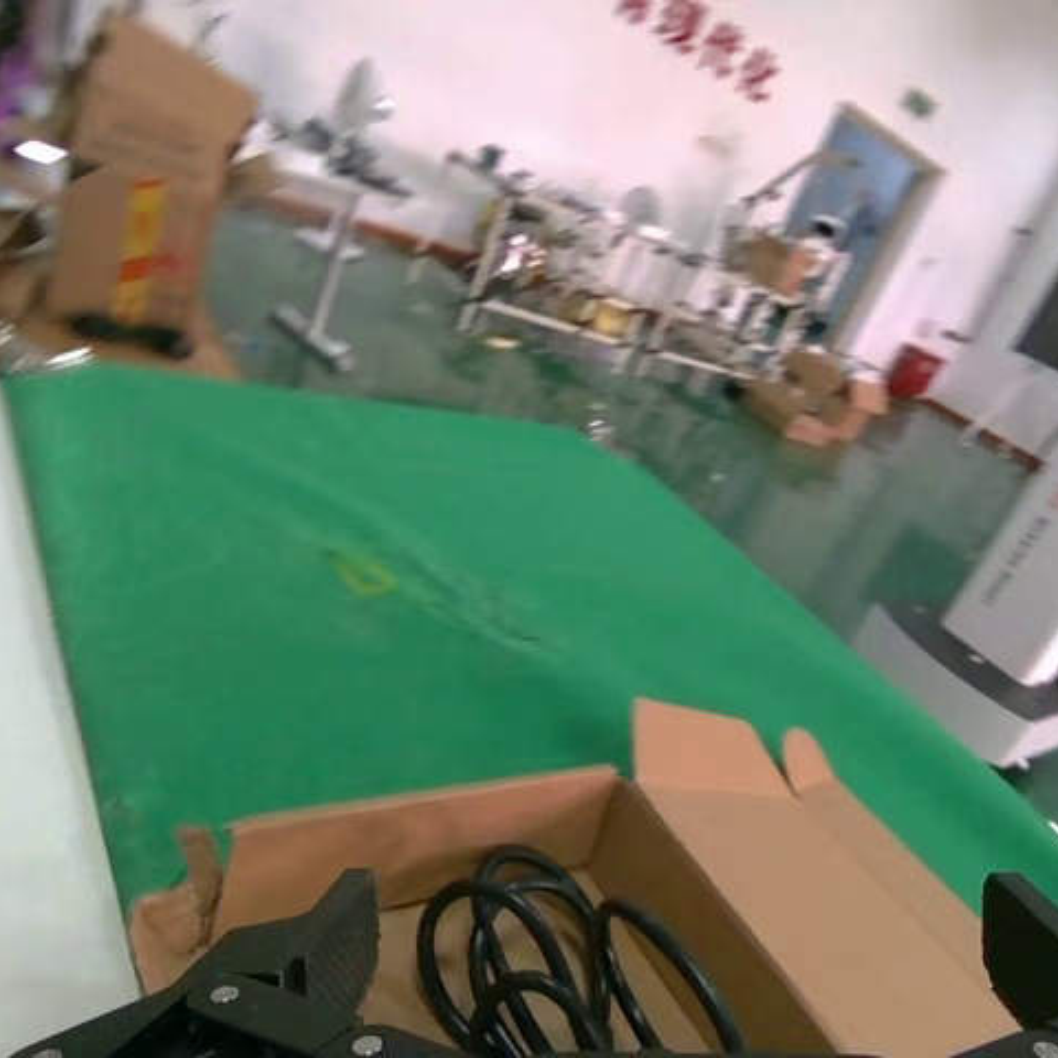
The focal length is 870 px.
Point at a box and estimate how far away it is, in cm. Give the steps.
Position in the image: (157, 122)
Edge pixels: (102, 312), (180, 45)
Apparent size = √((180 − 102)² + (312 − 45)²) = 278 px
Real size ≈ 44.6 cm
Depth = focal length × real size ÷ apparent size = 870 × 44.6 ÷ 278 = 139.6 cm
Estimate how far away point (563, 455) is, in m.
0.885
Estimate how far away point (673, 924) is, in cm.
36.9
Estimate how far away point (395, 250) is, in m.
4.599
